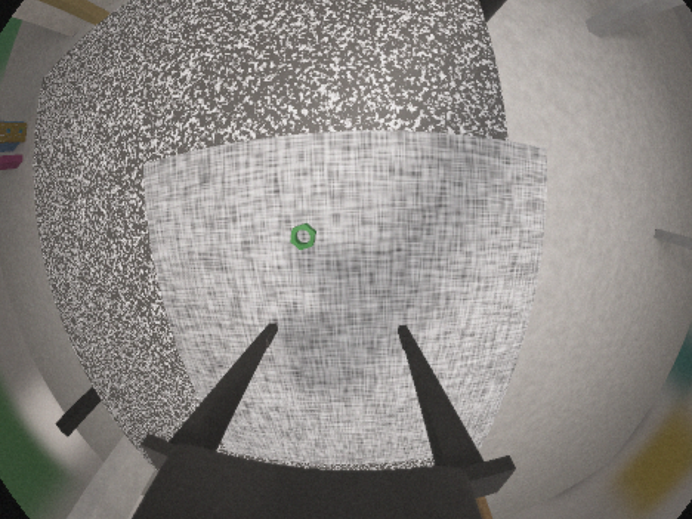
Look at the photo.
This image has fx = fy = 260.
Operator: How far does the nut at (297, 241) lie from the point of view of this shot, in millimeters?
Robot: 213 mm or so.
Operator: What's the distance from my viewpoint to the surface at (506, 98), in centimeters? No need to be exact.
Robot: Depth: 75 cm.
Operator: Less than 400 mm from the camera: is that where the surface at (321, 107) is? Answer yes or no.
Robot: Yes.
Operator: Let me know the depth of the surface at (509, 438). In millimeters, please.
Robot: Maybe 1260 mm.
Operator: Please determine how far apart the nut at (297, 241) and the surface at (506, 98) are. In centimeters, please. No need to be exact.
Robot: Around 106 cm.
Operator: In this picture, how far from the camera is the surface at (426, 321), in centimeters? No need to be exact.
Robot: About 24 cm.
